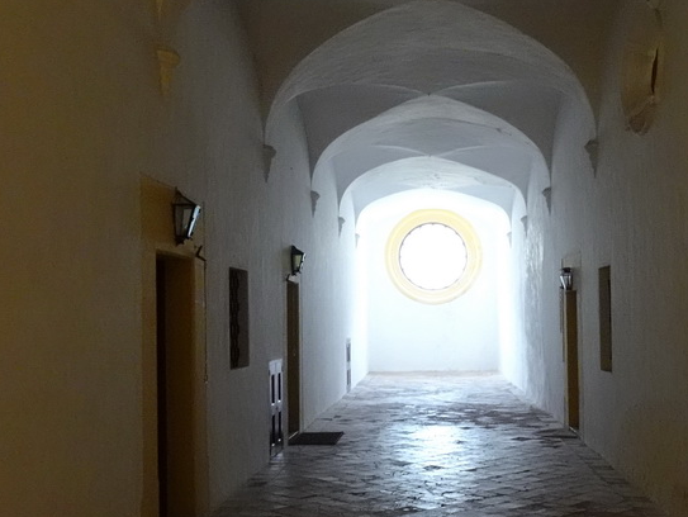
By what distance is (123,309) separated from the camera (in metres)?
5.21

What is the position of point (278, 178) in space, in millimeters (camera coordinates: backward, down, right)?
(-10522, -897, -731)

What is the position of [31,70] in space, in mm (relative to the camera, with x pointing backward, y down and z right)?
(-4003, -782, -1302)

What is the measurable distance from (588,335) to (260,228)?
3.76 metres

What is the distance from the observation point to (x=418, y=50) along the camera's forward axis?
967cm

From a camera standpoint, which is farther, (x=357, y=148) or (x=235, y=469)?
(x=357, y=148)

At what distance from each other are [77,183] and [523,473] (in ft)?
17.7

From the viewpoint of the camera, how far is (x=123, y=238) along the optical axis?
5205 millimetres

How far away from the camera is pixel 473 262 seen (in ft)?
78.8

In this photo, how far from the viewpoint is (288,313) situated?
1200 cm

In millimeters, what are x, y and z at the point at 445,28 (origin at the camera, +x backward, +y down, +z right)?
(-8897, -2188, 973)

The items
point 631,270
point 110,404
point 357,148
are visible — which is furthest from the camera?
point 357,148

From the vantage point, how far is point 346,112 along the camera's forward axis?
12163 mm

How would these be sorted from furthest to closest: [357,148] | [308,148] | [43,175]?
[357,148] > [308,148] > [43,175]

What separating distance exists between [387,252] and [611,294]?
51.1ft

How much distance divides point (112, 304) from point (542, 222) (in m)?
9.82

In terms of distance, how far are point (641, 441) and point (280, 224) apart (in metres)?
5.02

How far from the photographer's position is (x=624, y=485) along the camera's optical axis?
302 inches

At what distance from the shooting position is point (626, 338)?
25.9ft

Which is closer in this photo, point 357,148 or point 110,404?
point 110,404

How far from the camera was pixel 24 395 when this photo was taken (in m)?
3.87

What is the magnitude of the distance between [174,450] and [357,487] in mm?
1942
